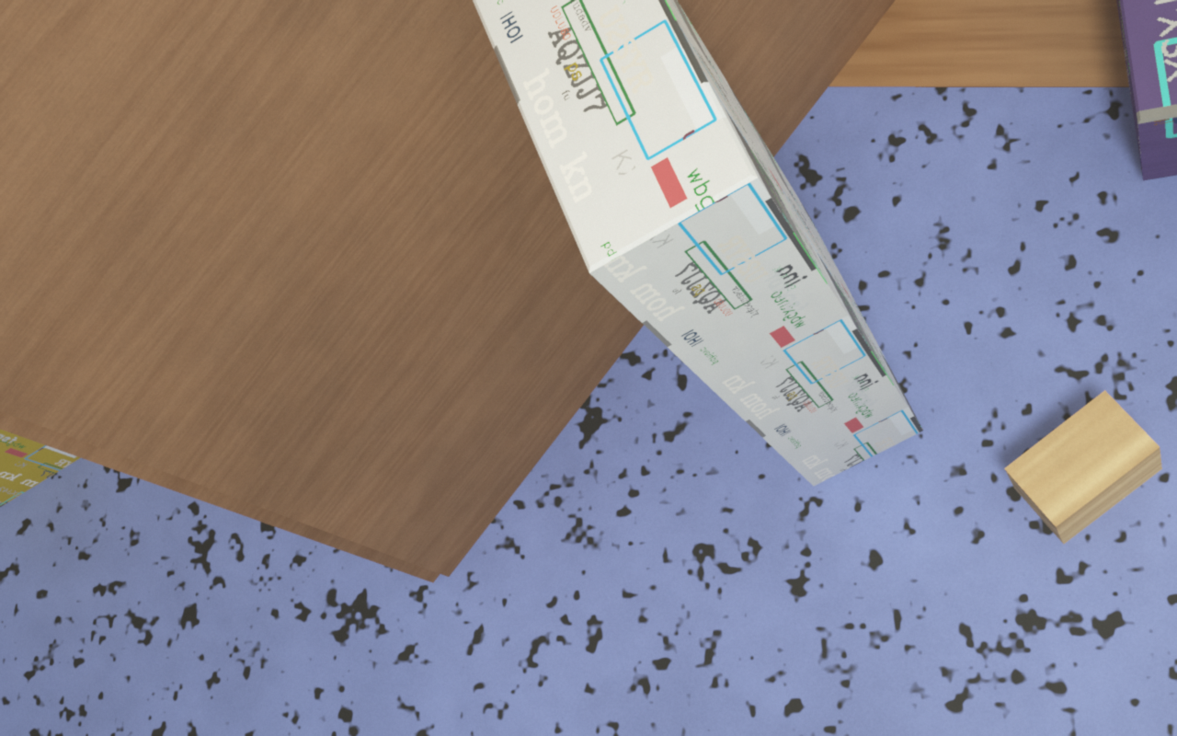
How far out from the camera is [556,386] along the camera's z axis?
0.462 m

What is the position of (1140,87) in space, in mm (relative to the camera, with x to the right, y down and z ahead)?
(160, -81, 395)

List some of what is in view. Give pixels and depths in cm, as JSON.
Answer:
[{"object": "block", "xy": [1085, 466], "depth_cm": 38.4}]

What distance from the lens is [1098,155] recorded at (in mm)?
436

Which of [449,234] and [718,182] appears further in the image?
[449,234]

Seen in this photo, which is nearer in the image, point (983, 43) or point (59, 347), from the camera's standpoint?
point (59, 347)

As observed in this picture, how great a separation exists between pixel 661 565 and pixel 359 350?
0.134 metres

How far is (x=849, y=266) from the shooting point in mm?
458

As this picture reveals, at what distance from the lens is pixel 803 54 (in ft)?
1.502

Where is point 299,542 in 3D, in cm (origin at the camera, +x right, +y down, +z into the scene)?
(-10.8, 6.5, 51.0)

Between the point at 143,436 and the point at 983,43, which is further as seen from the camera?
the point at 983,43

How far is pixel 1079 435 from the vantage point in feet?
1.270

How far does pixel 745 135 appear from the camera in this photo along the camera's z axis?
1.031ft

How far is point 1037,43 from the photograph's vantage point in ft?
1.494

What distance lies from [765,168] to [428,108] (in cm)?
8.6

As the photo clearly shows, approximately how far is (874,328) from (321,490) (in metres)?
0.184

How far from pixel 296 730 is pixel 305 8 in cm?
28.1

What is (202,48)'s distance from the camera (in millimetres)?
287
